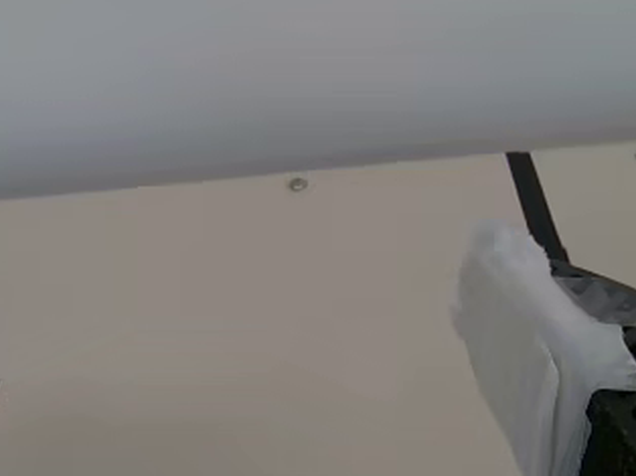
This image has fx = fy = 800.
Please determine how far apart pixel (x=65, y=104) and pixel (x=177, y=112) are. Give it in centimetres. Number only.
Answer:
9
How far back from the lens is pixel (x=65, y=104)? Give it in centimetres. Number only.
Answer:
64
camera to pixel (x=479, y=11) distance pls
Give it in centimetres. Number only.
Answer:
60
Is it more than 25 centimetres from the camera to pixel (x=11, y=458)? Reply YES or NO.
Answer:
YES
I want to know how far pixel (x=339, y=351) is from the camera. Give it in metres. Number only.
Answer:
0.49
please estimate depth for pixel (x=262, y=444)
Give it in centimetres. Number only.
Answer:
44
